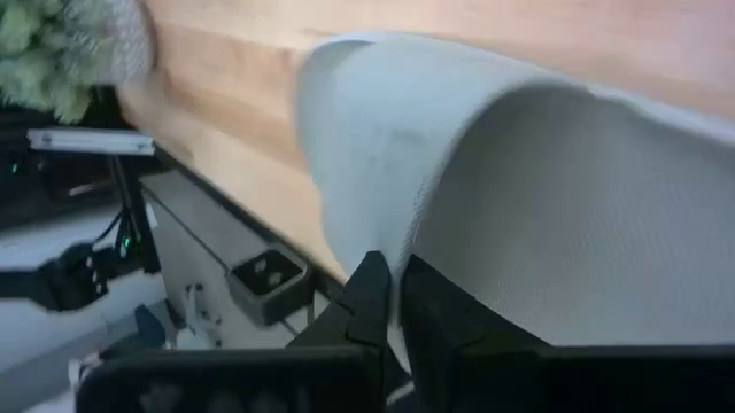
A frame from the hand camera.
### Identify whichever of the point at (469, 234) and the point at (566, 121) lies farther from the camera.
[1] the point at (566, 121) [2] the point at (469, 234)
2

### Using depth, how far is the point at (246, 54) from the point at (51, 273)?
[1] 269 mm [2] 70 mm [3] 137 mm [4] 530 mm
4

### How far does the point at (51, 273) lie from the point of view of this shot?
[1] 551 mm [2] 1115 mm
1

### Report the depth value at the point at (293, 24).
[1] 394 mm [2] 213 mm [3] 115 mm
2

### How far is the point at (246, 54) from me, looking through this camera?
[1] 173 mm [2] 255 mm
2

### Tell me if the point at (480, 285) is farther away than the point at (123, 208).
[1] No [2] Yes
1

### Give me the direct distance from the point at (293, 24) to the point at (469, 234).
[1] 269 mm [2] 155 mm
2

